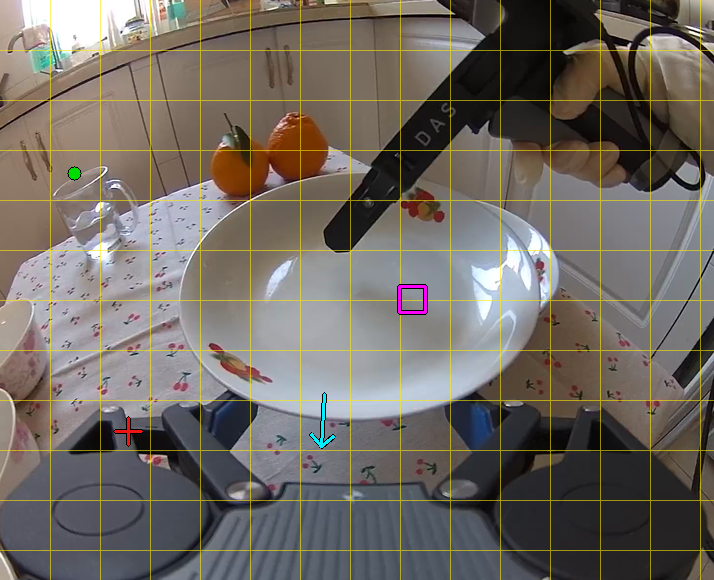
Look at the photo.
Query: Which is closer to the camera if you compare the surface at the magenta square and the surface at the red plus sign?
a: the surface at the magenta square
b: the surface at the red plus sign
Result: b
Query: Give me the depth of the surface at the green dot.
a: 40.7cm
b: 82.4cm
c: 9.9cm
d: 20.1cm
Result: b
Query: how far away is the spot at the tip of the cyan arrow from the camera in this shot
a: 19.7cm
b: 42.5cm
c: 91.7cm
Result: a
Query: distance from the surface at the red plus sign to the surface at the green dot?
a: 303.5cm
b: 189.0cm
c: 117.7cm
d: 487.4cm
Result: c
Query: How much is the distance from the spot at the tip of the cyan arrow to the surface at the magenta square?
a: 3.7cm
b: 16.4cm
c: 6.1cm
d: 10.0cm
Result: d
